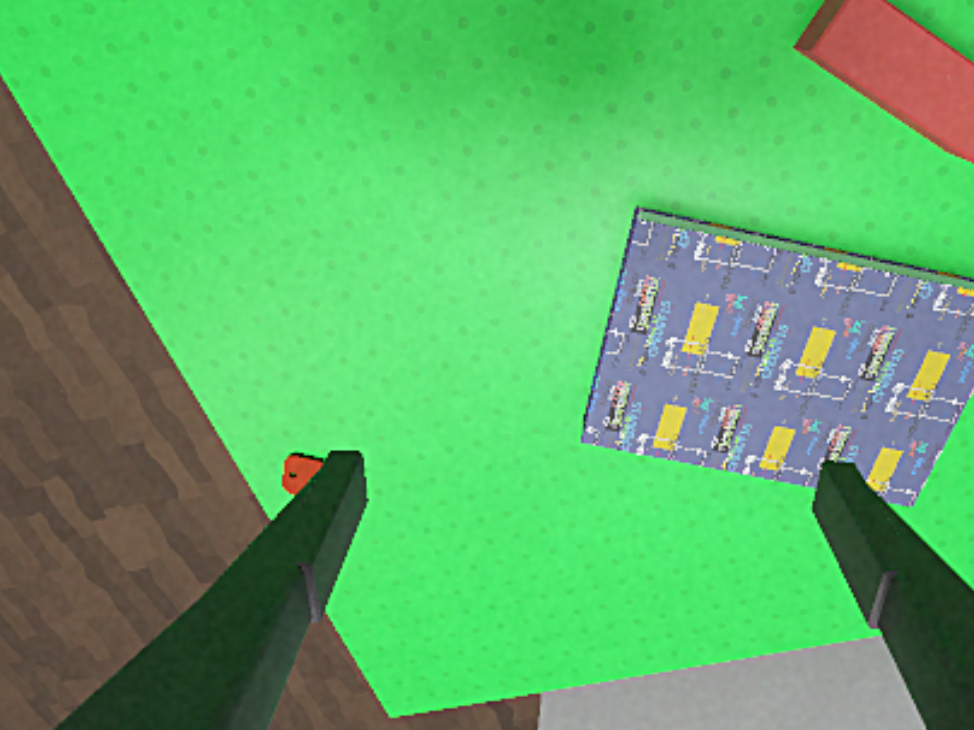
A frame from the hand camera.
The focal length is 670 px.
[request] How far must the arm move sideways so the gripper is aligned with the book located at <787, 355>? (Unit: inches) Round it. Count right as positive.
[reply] +4
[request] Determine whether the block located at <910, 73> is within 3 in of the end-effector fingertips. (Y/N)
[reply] N
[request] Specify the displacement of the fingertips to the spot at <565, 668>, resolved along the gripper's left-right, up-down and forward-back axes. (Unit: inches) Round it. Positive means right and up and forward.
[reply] (+0, -12, +7)
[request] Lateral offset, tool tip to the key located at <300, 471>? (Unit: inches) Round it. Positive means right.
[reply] -6
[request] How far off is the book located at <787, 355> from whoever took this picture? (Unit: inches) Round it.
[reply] 12
